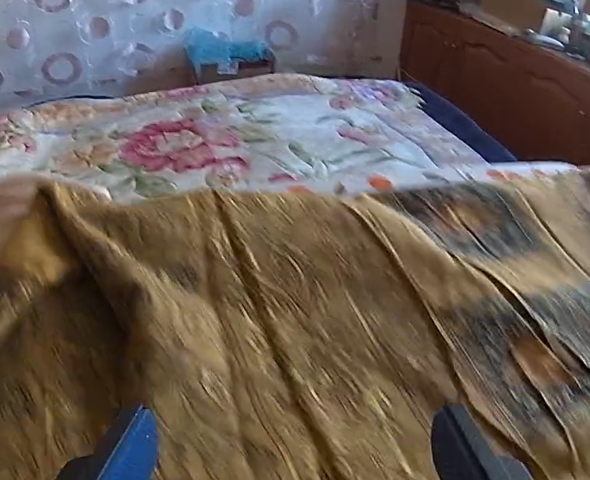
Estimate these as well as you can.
**Question:** Checking: how far is the point at (574, 62) from my camera right now?
[A] 120.5 inches
[B] 55.2 inches
**Answer:** [B]

**Question:** Is it the point at (249, 118) or the point at (306, 415) that's closer to the camera?
[A] the point at (249, 118)
[B] the point at (306, 415)
**Answer:** [B]

**Question:** how much farther is the point at (281, 94) compared to the point at (101, 268)
[A] 79.4 inches
[B] 43.6 inches
**Answer:** [B]

**Question:** Which is more close to camera, the point at (424, 68) or the point at (54, 238)?
[A] the point at (424, 68)
[B] the point at (54, 238)
**Answer:** [B]

**Question:** The point at (574, 62) is how far from the point at (101, 268)?
[A] 67.9 inches
[B] 46.7 inches
**Answer:** [A]

